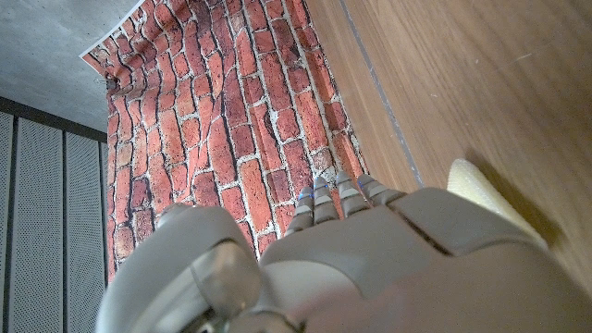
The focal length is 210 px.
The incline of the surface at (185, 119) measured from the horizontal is 80 degrees.
